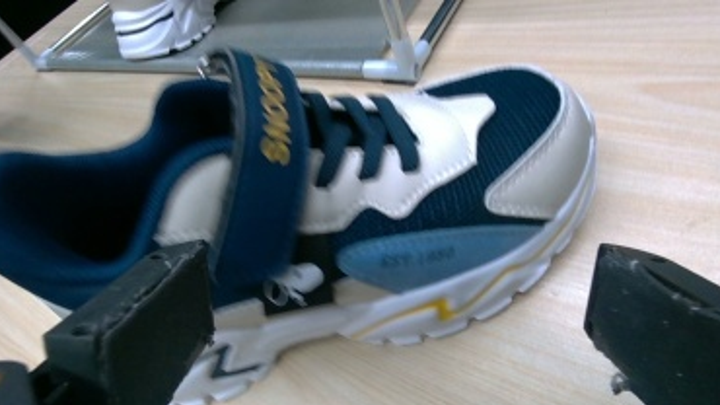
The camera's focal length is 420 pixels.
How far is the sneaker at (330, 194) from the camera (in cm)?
13.3
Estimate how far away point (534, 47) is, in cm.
23.9
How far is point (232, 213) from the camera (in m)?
0.11
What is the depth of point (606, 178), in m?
0.18
